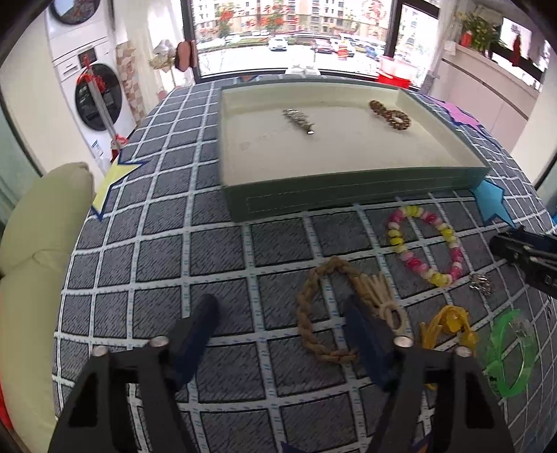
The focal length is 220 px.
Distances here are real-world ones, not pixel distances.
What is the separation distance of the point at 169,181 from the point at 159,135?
108mm

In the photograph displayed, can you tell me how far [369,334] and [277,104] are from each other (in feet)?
0.927

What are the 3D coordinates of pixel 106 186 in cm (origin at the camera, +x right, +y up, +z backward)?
(-19.2, 4.8, -18.9)

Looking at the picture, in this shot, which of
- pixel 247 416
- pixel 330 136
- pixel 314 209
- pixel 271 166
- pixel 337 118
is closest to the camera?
pixel 247 416

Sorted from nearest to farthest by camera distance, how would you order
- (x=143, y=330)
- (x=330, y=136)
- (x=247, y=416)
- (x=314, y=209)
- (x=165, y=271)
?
1. (x=247, y=416)
2. (x=143, y=330)
3. (x=165, y=271)
4. (x=314, y=209)
5. (x=330, y=136)

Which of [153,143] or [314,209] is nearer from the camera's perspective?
[314,209]

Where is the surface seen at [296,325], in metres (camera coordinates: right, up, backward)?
(0.010, -0.054, -0.112)

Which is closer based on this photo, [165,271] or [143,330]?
[143,330]

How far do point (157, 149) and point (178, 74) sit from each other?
1668 mm

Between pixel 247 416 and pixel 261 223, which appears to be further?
pixel 261 223

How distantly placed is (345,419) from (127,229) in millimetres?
204

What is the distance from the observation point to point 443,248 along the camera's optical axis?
0.456 feet

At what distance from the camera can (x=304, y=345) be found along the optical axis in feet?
0.346

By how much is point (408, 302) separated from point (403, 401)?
8.9 cm

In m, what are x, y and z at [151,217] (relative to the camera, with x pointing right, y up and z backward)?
(-0.104, 0.009, -0.160)

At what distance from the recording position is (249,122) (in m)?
0.235

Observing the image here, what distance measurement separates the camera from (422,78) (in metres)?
1.434

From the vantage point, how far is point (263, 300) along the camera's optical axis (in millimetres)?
121

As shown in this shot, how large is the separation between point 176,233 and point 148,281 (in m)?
0.041

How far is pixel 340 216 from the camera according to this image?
6.16 inches

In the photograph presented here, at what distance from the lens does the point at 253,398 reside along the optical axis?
0.290 ft

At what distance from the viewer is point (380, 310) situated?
112 millimetres

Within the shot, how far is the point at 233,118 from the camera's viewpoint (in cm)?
24.4
